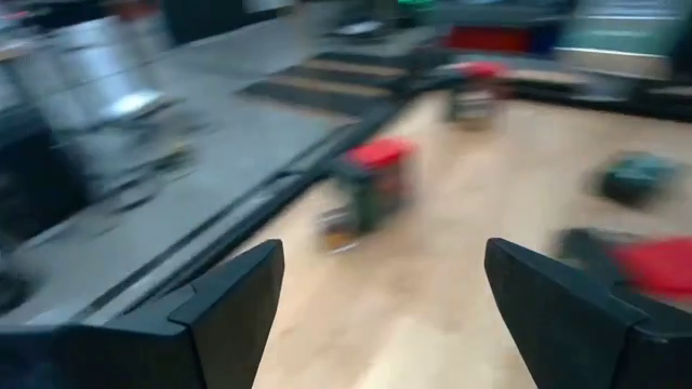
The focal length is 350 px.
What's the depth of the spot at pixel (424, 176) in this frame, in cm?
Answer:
50.5 cm
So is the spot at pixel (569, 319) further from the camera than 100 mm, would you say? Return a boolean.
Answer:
false
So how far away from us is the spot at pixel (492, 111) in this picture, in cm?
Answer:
62.5 cm
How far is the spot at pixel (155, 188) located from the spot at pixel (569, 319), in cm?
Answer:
240.3 cm
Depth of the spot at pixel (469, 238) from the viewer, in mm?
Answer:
396 mm
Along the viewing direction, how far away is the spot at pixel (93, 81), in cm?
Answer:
301.8 cm
